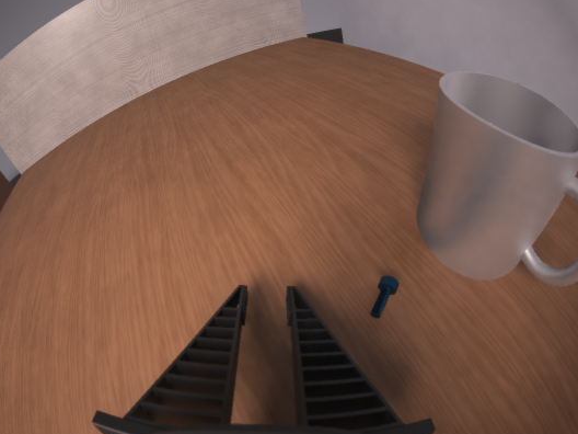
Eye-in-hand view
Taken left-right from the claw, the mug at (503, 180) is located 0.099 m right.
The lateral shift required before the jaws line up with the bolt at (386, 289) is 0.065 m right.
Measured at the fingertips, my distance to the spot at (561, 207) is 0.262 m.
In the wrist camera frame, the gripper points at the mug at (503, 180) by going up.
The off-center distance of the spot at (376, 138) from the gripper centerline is 0.104 m right.
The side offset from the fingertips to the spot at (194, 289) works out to 0.049 m left.
